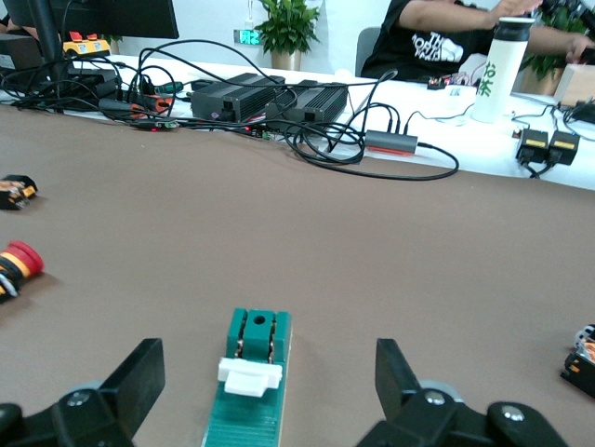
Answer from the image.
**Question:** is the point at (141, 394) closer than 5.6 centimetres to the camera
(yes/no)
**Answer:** no

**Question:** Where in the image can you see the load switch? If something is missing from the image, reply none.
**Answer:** (249, 396)

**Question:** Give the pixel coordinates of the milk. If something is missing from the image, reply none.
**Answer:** none

